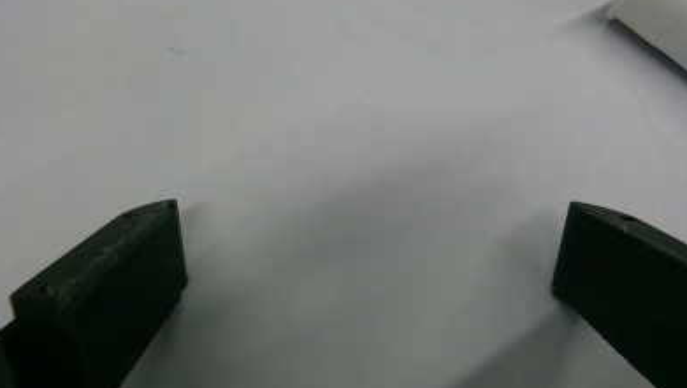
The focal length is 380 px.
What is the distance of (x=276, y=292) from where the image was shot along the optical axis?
9.7cm

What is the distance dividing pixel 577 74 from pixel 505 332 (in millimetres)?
89

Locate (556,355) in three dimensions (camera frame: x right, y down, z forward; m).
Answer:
(0.043, 0.033, 0.078)

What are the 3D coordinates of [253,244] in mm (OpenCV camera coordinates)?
(-24, 14, 102)

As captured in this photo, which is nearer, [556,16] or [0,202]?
[0,202]

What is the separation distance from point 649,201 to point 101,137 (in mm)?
162

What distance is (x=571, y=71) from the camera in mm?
127

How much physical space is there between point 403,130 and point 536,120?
0.04 m

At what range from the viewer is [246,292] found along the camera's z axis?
9.7 centimetres

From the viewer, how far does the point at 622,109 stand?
12.1 centimetres

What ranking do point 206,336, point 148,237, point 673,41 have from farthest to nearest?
point 673,41 → point 206,336 → point 148,237

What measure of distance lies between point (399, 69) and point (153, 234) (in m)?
0.09

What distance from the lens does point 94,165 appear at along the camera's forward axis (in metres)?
0.11

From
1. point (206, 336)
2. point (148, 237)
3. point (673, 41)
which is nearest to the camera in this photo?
point (148, 237)

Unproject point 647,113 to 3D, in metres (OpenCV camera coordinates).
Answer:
(0.095, -0.025, 0.120)

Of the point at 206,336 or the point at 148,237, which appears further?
the point at 206,336

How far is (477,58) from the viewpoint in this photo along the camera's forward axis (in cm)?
12.9

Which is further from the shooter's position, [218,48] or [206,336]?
[218,48]

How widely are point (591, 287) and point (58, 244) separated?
0.421 ft

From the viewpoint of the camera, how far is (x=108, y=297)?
0.199 ft

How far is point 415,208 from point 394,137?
23 millimetres

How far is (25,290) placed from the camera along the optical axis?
0.05m

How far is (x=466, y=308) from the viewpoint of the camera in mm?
95
